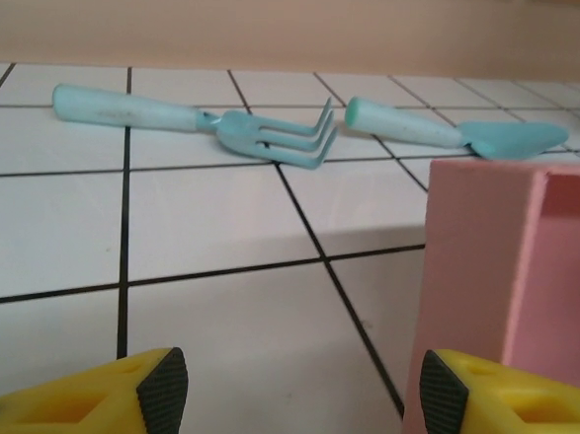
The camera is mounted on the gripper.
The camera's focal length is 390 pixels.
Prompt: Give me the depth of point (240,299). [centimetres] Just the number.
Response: 18.0

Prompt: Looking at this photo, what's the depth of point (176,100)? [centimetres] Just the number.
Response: 34.8

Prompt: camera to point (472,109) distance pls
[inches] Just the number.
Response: 16.9

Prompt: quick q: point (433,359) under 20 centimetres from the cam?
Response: Yes.

